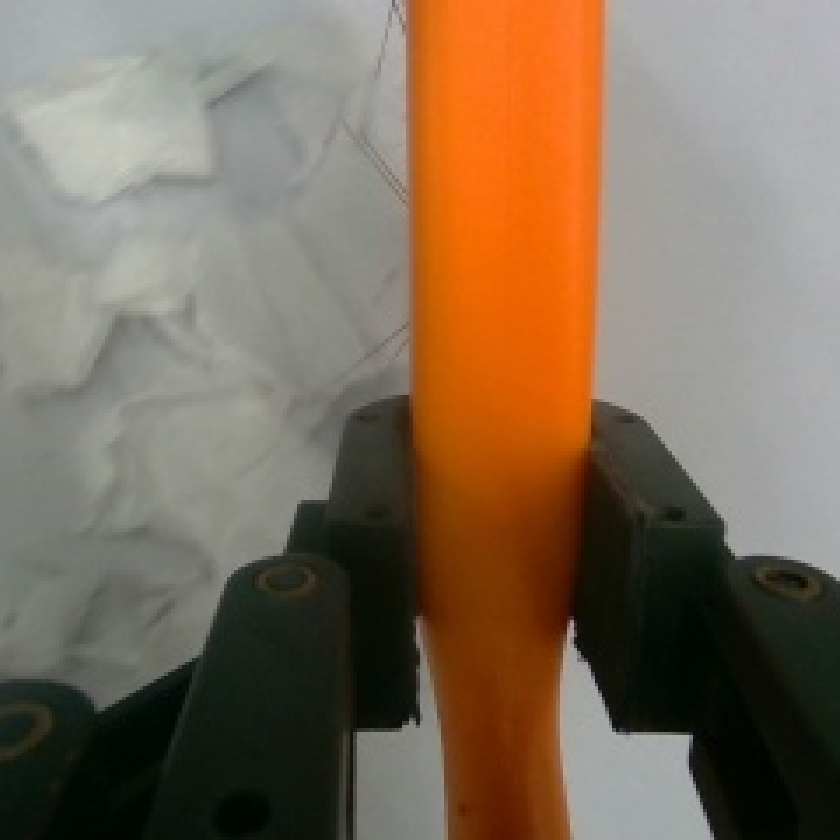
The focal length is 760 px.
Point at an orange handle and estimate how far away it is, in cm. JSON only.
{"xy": [502, 54], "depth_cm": 8.0}
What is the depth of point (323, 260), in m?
0.197
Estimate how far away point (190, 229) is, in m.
0.195
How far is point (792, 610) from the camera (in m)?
0.067
